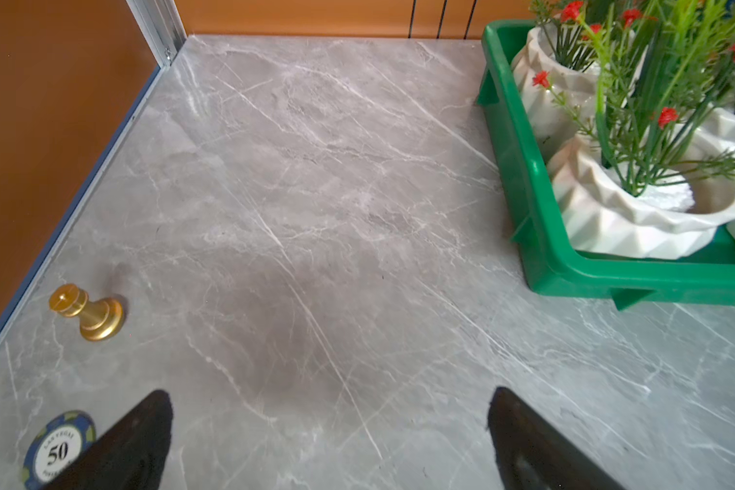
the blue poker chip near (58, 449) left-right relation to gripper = left
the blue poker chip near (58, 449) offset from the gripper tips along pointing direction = 5.6cm
